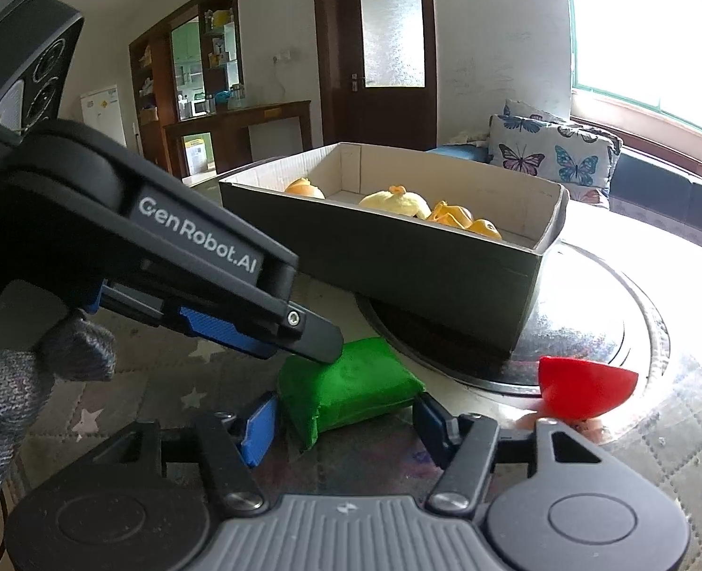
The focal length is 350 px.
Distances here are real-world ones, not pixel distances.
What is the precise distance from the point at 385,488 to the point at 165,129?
9.469 ft

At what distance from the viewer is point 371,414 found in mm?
155

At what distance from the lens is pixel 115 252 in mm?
67

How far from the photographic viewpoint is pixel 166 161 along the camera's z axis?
138.50 inches

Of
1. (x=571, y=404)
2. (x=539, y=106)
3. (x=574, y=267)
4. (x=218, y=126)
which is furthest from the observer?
(x=218, y=126)

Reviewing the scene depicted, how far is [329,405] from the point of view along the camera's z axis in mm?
142

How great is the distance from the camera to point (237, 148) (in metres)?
2.755

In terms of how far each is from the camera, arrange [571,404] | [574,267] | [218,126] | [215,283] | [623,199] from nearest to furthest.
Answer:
1. [215,283]
2. [571,404]
3. [574,267]
4. [623,199]
5. [218,126]

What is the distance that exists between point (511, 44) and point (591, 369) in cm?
202.4

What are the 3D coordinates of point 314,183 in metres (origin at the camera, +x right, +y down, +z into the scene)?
(-0.043, -0.124, 0.410)

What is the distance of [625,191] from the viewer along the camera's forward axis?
4.207 ft

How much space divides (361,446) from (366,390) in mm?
28

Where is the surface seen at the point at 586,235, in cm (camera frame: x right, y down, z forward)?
(28.8, -6.7, 35.9)

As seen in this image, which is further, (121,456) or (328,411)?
(328,411)

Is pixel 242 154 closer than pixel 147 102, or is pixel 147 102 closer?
pixel 242 154

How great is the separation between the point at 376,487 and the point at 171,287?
0.114 metres

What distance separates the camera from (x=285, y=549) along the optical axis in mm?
41

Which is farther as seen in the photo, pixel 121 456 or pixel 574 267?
pixel 574 267

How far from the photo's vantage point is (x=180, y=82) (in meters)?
3.567

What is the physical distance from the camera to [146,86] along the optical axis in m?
3.391

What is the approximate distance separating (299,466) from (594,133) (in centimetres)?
173.5

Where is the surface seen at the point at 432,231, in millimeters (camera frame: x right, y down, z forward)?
(46, -31, 195)

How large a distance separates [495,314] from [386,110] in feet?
7.821
